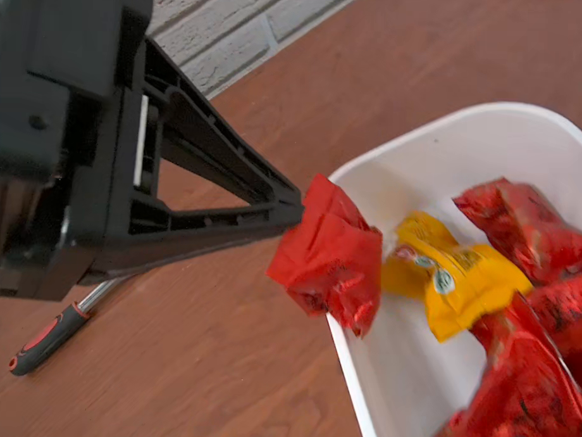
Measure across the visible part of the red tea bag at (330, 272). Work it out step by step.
True size ≈ 4.8 cm
Endpoints: (309, 313), (361, 215)
Size in pixels = √((361 - 309)² + (313 - 215)²) = 111 px
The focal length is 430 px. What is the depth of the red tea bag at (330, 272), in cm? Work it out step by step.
Depth = focal length × true size / size in pixels = 430 × 4.8 / 111 = 18.6 cm
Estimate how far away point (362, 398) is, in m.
0.191
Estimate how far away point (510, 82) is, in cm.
36.2
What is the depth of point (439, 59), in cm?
40.8
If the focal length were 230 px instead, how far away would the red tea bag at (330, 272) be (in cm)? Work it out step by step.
Depth = focal length × true size / size in pixels = 230 × 4.8 / 111 = 9.9 cm
